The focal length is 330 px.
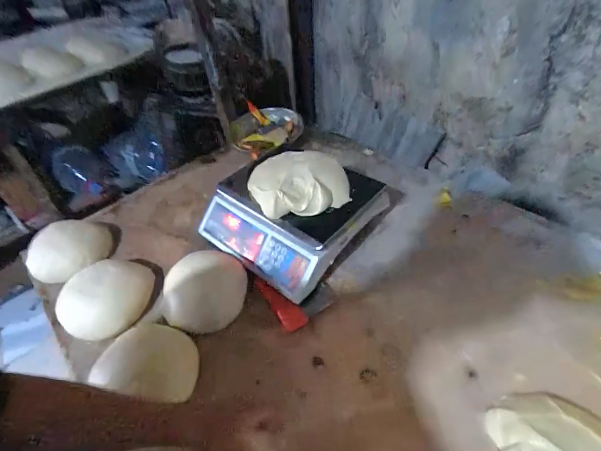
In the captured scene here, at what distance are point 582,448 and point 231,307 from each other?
0.545m

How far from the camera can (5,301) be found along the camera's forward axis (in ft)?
5.811

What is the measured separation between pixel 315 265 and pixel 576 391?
0.444m

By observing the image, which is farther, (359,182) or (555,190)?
(555,190)

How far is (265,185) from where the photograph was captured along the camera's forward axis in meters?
0.688

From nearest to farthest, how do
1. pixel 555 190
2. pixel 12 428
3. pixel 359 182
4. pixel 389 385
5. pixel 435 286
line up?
pixel 12 428 → pixel 389 385 → pixel 435 286 → pixel 359 182 → pixel 555 190

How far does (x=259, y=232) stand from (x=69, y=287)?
0.390 metres

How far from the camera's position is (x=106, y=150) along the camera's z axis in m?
1.750

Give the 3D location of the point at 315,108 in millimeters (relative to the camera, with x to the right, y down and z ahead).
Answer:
(86, -671, 1902)

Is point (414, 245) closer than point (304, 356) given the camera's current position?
No

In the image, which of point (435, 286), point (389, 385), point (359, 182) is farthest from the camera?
point (359, 182)

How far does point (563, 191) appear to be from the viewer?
3.656 ft

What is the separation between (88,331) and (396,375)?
58.3 cm

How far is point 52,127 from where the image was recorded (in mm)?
1694

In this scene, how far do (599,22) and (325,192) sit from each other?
2.851ft

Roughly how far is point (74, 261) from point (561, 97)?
4.527 ft

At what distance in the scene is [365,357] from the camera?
1.886 ft

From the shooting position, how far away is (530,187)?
48.19 inches

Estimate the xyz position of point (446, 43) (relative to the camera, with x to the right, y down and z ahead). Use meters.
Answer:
(0.516, -0.643, 1.165)

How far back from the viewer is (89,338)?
642mm

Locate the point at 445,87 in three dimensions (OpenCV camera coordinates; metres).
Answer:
(0.568, -0.541, 1.291)

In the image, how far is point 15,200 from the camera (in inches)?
68.04
